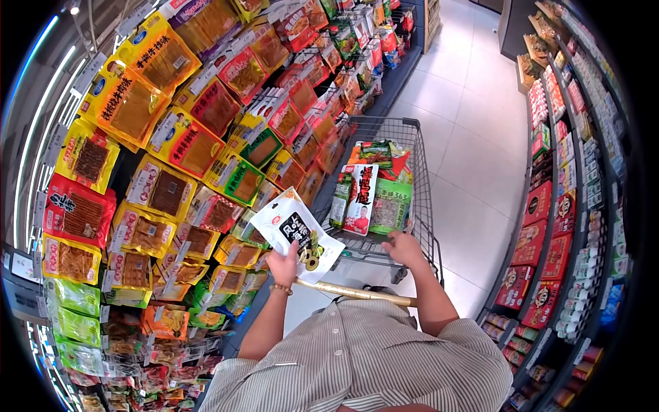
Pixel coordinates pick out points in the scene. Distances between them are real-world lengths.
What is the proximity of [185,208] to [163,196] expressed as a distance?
127mm

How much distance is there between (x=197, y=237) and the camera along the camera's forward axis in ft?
2.918

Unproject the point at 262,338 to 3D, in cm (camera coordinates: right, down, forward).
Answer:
(-12.5, 30.3, 40.7)

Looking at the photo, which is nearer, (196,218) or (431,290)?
(431,290)

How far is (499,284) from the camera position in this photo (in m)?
1.023

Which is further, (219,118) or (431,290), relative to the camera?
(219,118)

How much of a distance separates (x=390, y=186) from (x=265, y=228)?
63.6cm

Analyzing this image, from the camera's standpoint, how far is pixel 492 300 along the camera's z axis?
3.286 ft

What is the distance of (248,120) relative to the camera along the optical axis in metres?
0.805

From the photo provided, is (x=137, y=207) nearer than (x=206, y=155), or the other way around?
(x=137, y=207)

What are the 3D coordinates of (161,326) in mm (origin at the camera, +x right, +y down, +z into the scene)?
(-857, 658, 778)

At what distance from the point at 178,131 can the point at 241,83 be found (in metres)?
0.331

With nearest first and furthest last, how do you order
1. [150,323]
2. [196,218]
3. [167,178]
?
[167,178]
[196,218]
[150,323]

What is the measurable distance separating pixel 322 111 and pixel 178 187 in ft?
2.673

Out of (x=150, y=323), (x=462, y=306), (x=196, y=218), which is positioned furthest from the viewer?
(x=462, y=306)

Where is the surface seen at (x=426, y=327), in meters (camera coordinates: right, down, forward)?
(0.251, 0.277, 0.380)

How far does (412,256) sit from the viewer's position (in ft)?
1.595

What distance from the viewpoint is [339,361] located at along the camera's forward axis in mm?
239

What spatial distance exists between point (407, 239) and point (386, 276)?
953mm

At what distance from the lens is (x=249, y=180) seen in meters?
0.916

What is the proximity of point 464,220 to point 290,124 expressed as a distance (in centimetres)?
129.5

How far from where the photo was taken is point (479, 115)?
1480 millimetres

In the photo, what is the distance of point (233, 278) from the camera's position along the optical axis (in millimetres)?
1130
